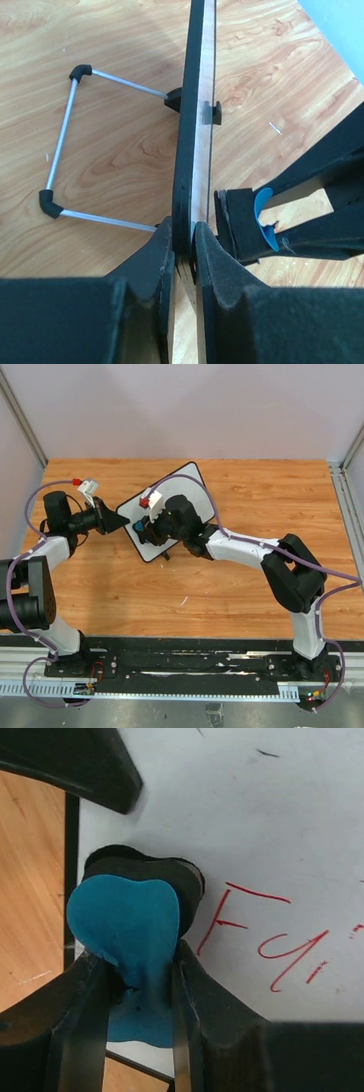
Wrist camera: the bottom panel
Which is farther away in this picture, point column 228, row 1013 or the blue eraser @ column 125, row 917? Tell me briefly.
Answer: The blue eraser @ column 125, row 917 is the more distant one.
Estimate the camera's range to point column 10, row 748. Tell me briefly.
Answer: The depth is 4.8 in.
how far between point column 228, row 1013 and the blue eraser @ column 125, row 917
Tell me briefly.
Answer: Around 1.7 in.
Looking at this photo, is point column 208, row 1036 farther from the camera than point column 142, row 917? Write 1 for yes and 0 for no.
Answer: 0
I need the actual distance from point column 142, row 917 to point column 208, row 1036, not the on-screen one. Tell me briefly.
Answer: I get 2.0 in.
